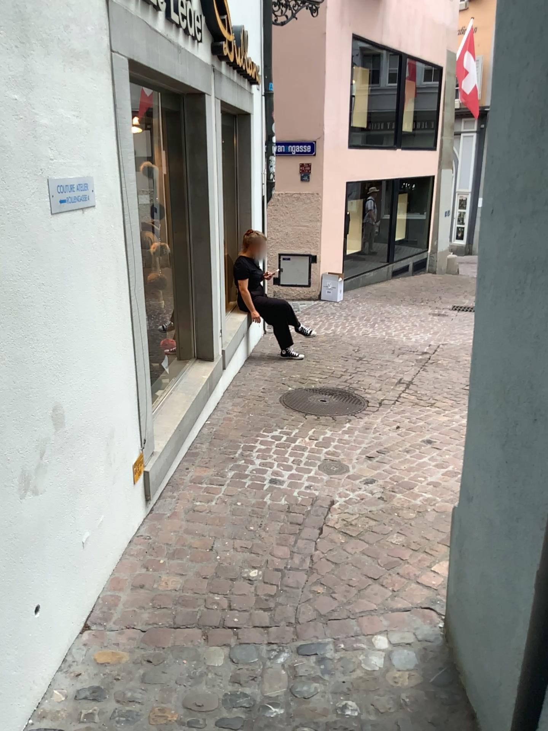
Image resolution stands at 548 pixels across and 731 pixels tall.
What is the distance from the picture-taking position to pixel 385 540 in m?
2.92

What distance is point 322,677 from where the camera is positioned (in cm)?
210

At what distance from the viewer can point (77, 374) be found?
7.25 feet

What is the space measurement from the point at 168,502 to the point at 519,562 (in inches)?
82.3

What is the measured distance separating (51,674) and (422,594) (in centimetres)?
144

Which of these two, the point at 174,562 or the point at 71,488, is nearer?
the point at 71,488

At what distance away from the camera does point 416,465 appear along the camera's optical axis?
3.72m

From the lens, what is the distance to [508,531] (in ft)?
5.47

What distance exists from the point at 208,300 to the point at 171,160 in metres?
1.05

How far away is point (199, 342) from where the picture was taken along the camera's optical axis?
15.4 ft

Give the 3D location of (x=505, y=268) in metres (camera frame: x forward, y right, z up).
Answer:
(1.61, 0.62, 0.24)

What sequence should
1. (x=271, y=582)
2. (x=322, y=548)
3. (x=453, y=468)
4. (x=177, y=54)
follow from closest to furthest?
(x=271, y=582), (x=322, y=548), (x=177, y=54), (x=453, y=468)

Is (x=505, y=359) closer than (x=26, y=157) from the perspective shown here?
Yes

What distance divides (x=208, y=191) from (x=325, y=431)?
6.30 feet

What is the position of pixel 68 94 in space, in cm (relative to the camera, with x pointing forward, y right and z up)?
(208, -70, 90)

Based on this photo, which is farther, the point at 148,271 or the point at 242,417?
the point at 242,417

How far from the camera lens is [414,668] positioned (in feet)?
6.95

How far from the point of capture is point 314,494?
3.42 meters

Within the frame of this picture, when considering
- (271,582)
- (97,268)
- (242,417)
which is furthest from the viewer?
(242,417)

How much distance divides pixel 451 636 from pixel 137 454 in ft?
5.43

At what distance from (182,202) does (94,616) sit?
9.40ft

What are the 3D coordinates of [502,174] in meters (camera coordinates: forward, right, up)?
(1.58, 0.60, 0.48)

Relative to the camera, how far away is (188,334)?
463 centimetres
